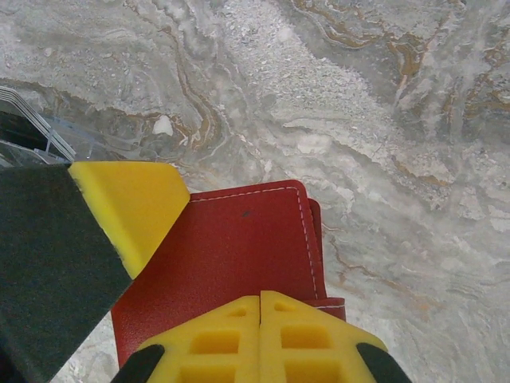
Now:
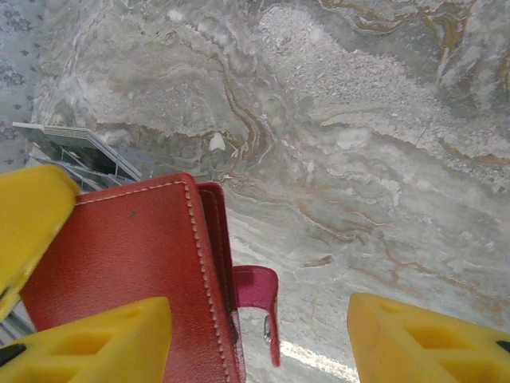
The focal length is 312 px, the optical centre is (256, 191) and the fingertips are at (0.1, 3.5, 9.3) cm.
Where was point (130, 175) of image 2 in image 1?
[62, 154]
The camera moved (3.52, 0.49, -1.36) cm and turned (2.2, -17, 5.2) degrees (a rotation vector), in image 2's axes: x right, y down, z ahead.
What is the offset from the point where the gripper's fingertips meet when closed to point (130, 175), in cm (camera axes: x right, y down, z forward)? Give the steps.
In image 1: (62, 154)
Lens distortion: small
Corrected for the turn = (62, 154) rotated by (-2.2, 17, -5.2) degrees = (172, 182)
Parallax in x = 172 - 130 = 42 px
Pixels from centre = 172 - 256 = -84 px
Depth = (focal length · move right - pixels from centre · move ahead) / parallax = (312 · 3.52 - (-84) · (-1.36)) / 42 = (1098.24 - 114.24) / 42 = 984 / 42 = 23.4 cm
Right of the camera = (x - centre x) · depth / focal length = (130 - 256) · 23.4 / 312 = -9.4 cm
Down from the camera = (y - centre y) · depth / focal length = (175 - 191) · 23.4 / 312 = -1.2 cm
Offset = (right, down, depth) - fingertips = (-9.4, -1.2, 23.4) - (0.1, 3.5, 9.3) = (-9.5, -4.7, 14.1) cm
Between the fingers? no
